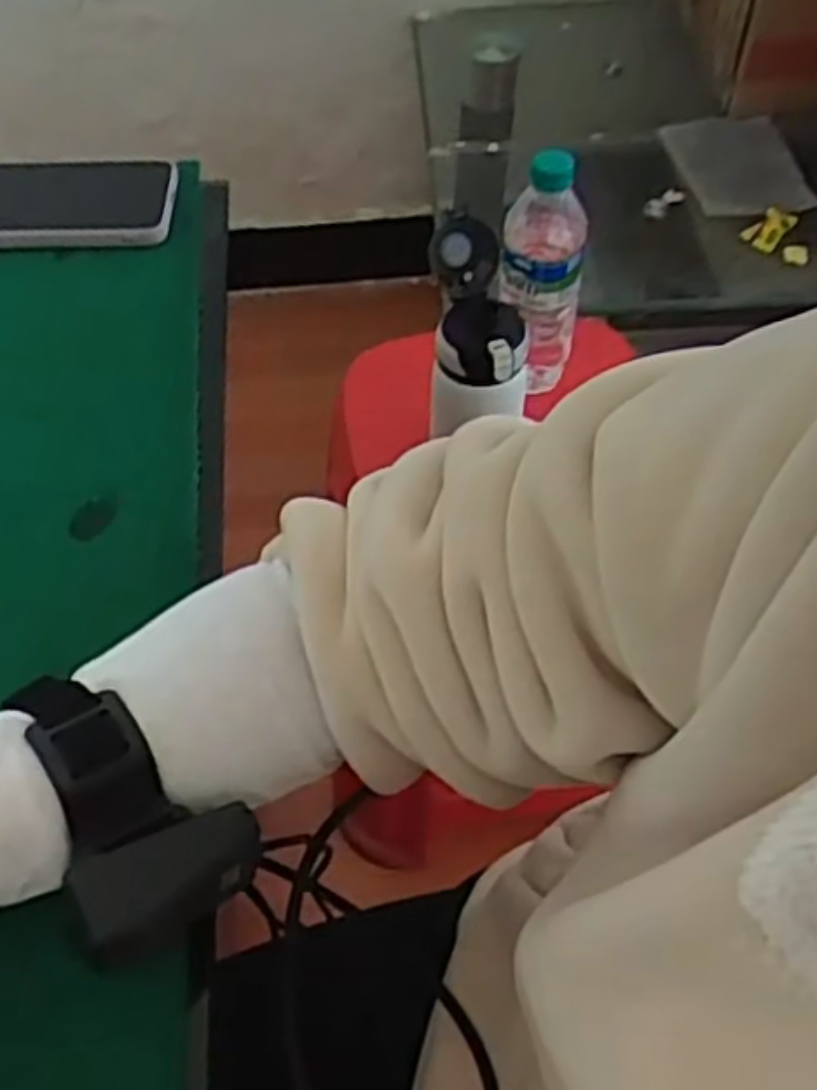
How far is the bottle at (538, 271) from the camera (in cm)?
89.1
